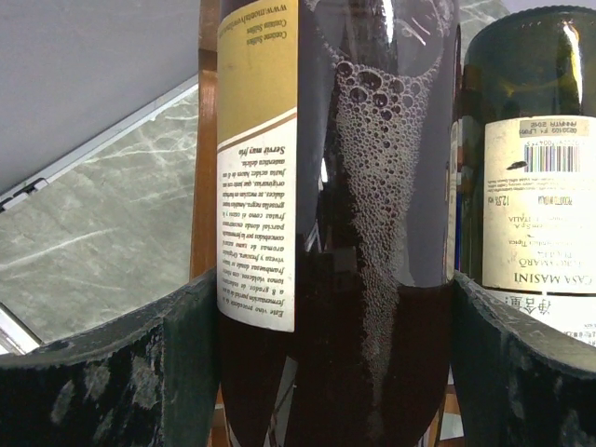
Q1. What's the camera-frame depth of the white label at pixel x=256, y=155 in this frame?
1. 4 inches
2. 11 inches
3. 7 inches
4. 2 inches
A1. 1

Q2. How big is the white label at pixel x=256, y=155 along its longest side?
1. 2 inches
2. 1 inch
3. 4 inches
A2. 1

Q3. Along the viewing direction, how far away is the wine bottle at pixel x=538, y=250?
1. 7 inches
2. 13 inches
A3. 1

